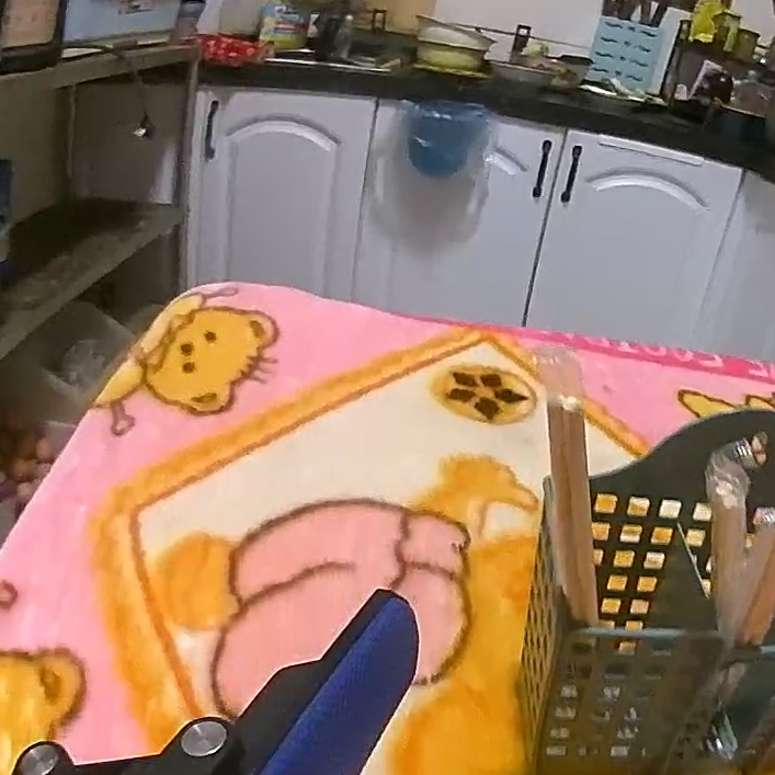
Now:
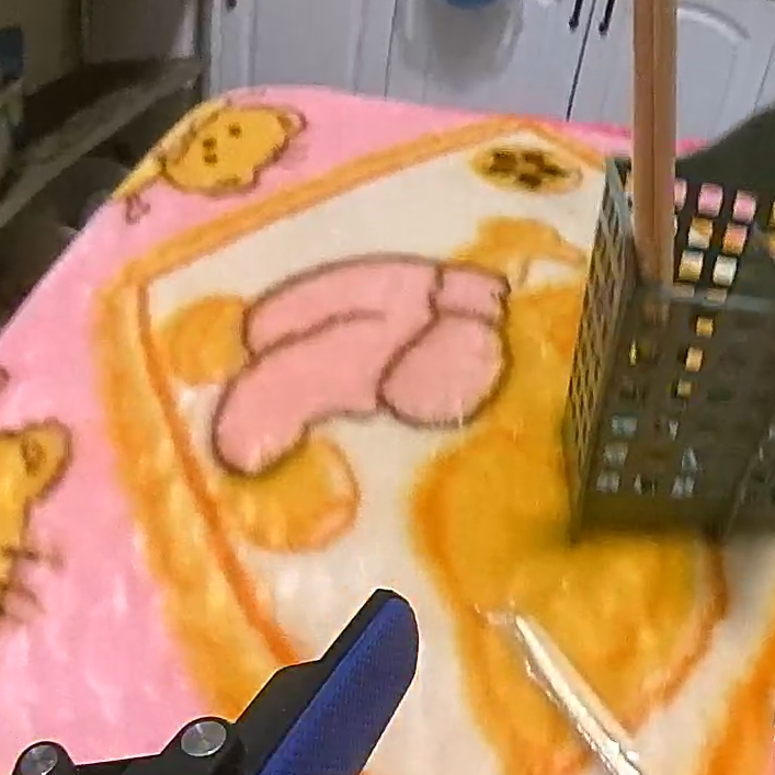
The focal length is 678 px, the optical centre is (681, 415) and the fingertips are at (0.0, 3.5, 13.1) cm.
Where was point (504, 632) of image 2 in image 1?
out of view
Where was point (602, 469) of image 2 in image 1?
[549, 742]
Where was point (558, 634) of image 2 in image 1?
out of view
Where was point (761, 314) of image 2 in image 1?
[675, 638]
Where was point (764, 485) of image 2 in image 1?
[692, 741]
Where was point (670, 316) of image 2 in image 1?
[597, 644]
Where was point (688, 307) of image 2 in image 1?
[612, 637]
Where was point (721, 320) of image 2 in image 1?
[641, 644]
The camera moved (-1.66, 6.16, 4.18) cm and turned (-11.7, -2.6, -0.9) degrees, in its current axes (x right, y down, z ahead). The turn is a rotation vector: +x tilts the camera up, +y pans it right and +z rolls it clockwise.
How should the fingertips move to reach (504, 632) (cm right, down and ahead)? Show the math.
Same point in image 1: out of view, so can't triangulate
Depth ≈ 21.3 cm
Right of the camera ≈ -6.0 cm
Down from the camera ≈ 7.2 cm
Offset = (right, down, depth) - fingertips = (-6.0, 7.2, 21.3) - (0.0, 3.5, 13.1) = (-6.0, 3.7, 8.2) cm
Is that point where the fingertips would close? no
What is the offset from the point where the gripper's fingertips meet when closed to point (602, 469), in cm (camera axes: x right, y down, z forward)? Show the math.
Same point in image 1: (549, 742)
Lens distortion: too large to triangulate
Depth ≈ 23.5 cm
Right of the camera = (x - centre x) · depth / focal length = (602 - 681) · 23.5 / 678 = -2.7 cm
Down from the camera = (y - centre y) · depth / focal length = (469 - 415) · 23.5 / 678 = 1.9 cm
Offset = (right, down, depth) - fingertips = (-2.7, 1.9, 23.5) - (0.0, 3.5, 13.1) = (-2.7, -1.6, 10.4) cm
Is that point where the fingertips would close? no
